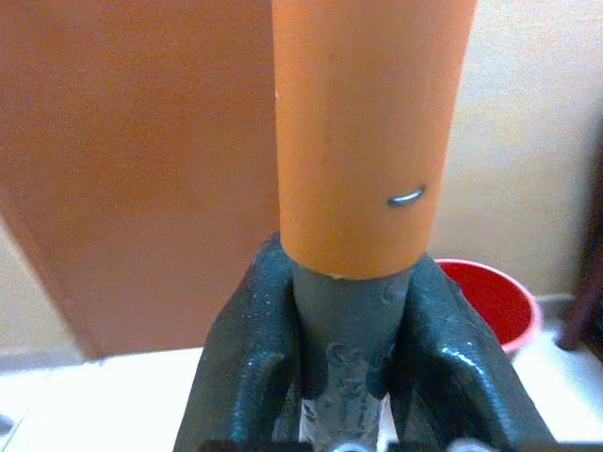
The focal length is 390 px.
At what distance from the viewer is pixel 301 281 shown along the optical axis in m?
0.063

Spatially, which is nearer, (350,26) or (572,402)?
(350,26)

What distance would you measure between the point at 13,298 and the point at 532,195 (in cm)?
127.5

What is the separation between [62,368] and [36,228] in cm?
44.2

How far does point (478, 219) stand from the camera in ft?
2.964

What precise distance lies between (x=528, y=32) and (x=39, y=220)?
107.5 cm

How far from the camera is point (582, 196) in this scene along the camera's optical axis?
0.868 metres

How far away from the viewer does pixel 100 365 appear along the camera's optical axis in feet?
3.439

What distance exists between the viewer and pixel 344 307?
62mm

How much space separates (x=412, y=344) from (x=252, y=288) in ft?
0.095

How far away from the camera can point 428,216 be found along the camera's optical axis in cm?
5.9

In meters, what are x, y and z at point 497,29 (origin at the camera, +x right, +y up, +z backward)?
(0.348, 0.360, -0.690)

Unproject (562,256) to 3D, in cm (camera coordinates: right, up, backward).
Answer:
(66.0, -7.6, -97.4)

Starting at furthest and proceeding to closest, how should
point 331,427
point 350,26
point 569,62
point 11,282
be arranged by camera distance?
point 11,282
point 569,62
point 331,427
point 350,26

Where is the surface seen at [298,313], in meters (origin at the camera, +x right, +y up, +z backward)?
(-0.001, -0.015, -0.068)

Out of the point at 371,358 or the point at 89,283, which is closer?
the point at 371,358

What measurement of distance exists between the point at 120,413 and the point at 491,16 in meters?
1.167

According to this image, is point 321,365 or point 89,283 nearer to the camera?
point 321,365

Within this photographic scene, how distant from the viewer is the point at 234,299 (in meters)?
0.068

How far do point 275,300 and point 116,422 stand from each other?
3.438 ft

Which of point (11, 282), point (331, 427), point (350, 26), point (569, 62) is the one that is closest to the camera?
point (350, 26)

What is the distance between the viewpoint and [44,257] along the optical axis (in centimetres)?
89.0

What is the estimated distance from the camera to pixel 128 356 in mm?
1065
